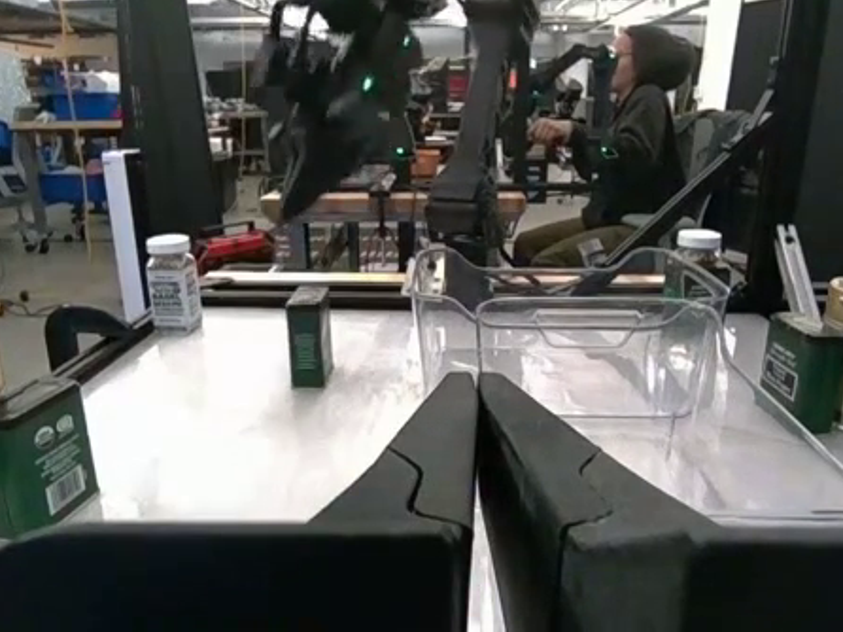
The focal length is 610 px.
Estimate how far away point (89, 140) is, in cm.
446.3
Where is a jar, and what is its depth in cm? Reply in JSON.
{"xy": [171, 280], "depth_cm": 68.1}
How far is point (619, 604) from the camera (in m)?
0.049
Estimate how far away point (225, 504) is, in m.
0.405
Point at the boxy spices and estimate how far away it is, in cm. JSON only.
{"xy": [34, 451], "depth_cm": 36.3}
